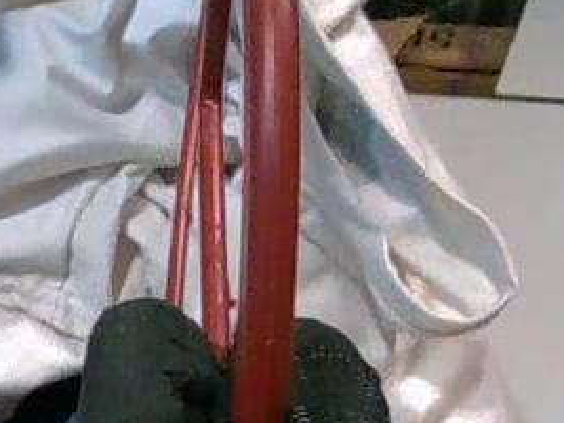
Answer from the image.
dist the point at (121, 217) to the point at (184, 398) (cm)?
Answer: 25 cm
dist the point at (1, 97) to the point at (253, 384) (cm)?
Answer: 26 cm
dist the point at (323, 158) to the point at (455, 375) (cm)?
Answer: 10 cm
Is the point at (1, 97) farther from the camera than the point at (184, 398)?
Answer: yep
Tell which is farther away: the point at (455, 375) or the point at (253, 384).
Answer: the point at (455, 375)
Tell me how far into the scene the point at (121, 217) sits, measured from the camera. Give it in cm.
Answer: 31 cm
The point at (323, 158) closer than 50 cm to the lens?
Answer: yep
